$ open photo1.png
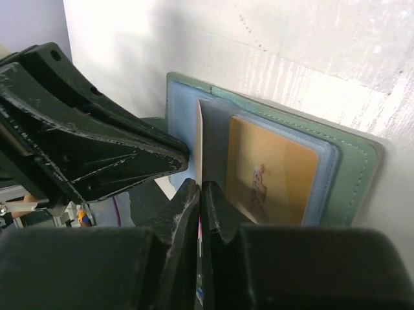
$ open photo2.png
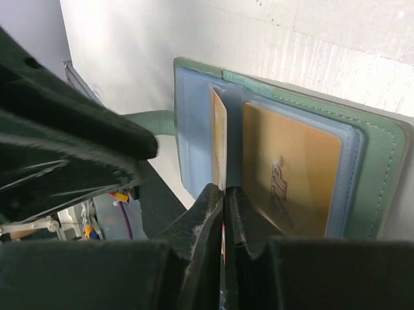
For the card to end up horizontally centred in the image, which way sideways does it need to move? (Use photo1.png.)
left
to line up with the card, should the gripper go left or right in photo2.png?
right
